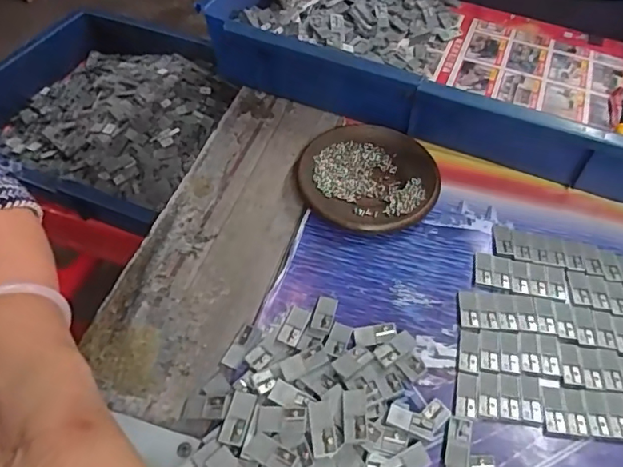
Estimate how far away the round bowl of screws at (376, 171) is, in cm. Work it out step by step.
Edge pixels: (294, 176), (440, 176)
Actual size ≈ 12.0 cm
Size in pixels = 440 - 294 = 146 px
Focal length ≈ 520 px
Distance = focal length * actual size / size in pixels = 520 * 12.0 / 146 = 42.7 cm
